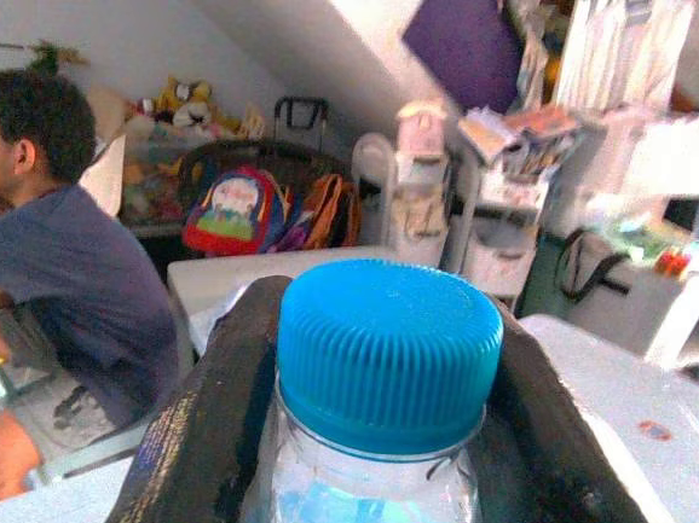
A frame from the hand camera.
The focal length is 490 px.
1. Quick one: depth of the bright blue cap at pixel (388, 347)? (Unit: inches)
2.3 inches
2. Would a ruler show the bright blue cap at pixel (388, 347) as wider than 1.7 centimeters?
yes
